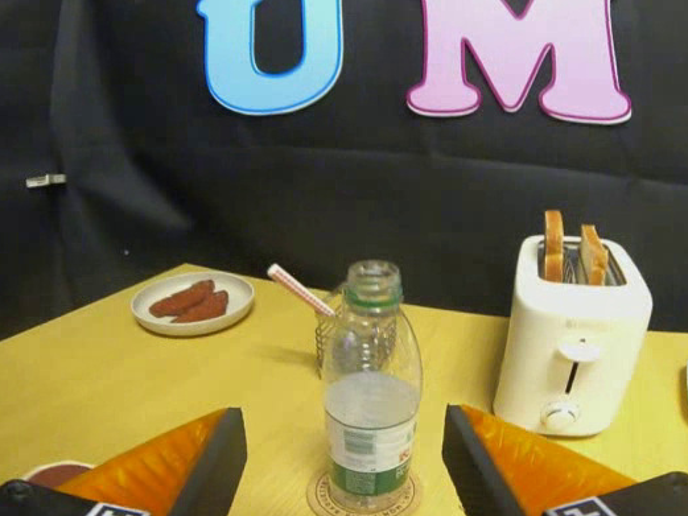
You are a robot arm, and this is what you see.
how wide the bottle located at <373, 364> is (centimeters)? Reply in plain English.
The width of the bottle located at <373, 364> is 5 centimeters.
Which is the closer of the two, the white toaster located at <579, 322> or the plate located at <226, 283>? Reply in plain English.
Looking at the white toaster located at <579, 322> and the plate located at <226, 283>, the camera sits closer to the white toaster.
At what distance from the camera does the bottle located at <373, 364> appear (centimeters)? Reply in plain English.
Looking through the camera, the bottle located at <373, 364> is about 22 centimeters away.
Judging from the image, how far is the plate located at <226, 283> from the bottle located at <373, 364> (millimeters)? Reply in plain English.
The direct distance between the plate located at <226, 283> and the bottle located at <373, 364> works out to 562 millimeters.
